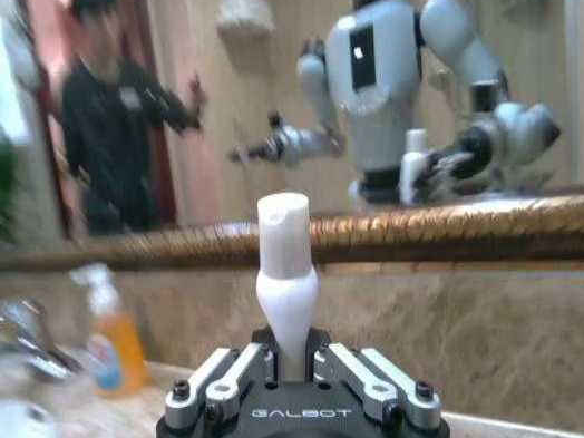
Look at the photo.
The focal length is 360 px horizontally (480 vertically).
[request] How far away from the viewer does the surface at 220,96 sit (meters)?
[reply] 2.444
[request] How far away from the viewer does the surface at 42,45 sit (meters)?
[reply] 1.797
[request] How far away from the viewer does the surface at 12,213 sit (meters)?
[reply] 1.203
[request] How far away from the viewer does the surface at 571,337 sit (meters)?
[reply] 0.344
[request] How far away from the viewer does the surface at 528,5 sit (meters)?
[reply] 2.132
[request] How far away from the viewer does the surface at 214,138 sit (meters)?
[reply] 2.372
